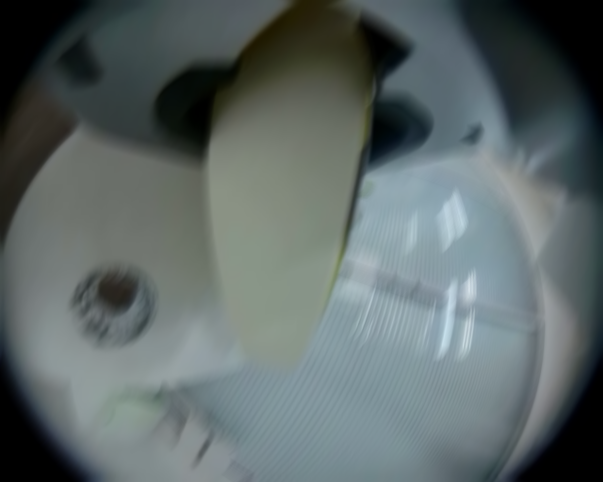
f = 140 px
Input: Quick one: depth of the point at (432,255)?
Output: 0.552 metres or so.
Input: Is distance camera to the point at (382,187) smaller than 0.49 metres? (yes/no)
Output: no
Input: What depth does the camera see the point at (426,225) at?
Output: Roughly 0.645 metres.
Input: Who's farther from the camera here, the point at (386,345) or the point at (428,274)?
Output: The farther one is the point at (428,274).
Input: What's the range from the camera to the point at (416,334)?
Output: 0.395 metres from the camera.
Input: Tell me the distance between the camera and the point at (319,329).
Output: It's about 0.478 metres away.
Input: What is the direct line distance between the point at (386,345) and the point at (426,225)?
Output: 0.660 metres
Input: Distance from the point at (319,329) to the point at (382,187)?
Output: Roughly 0.946 metres in a straight line.
